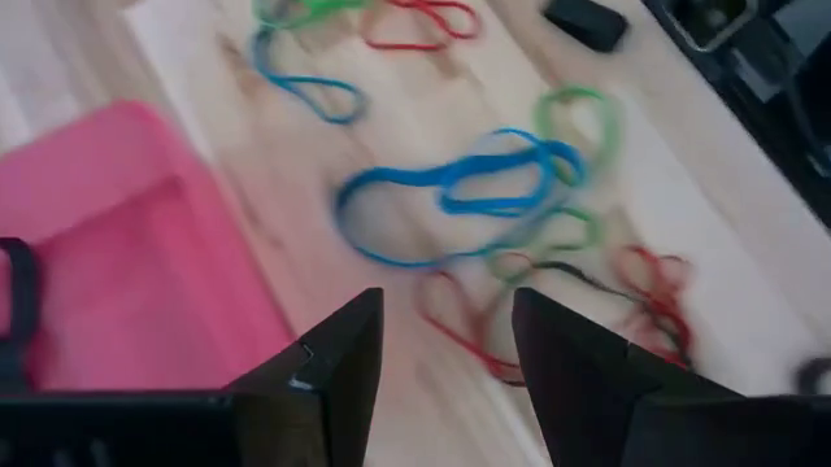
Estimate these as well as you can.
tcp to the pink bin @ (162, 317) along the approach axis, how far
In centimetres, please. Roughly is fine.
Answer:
12
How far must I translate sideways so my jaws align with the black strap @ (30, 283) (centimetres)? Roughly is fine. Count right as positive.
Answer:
-24
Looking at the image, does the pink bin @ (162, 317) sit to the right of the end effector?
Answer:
no
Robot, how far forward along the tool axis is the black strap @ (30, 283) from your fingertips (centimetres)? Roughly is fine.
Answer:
13
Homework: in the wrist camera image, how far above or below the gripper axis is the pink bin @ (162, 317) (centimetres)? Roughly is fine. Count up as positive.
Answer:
-8
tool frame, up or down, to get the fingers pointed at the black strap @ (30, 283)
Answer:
down
